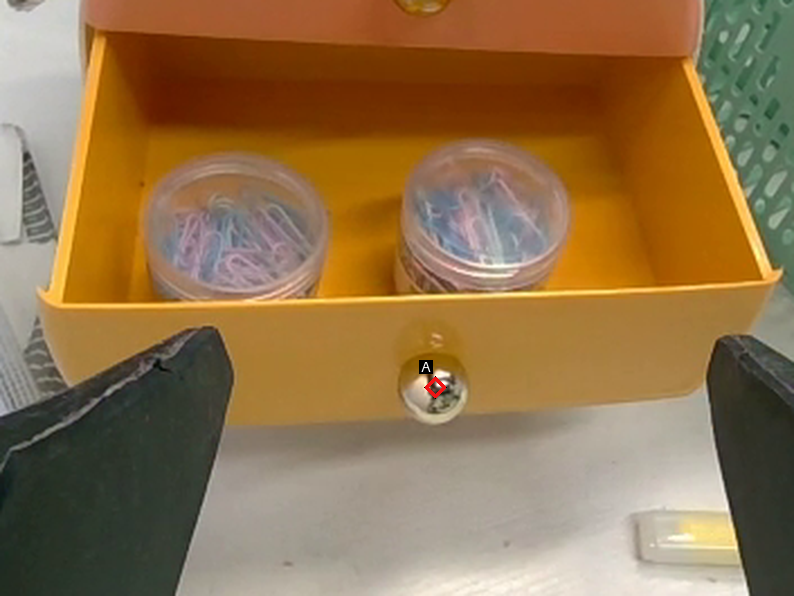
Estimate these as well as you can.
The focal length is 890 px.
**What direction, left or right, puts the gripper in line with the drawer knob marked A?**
Left

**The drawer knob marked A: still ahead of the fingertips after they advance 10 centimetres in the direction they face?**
No

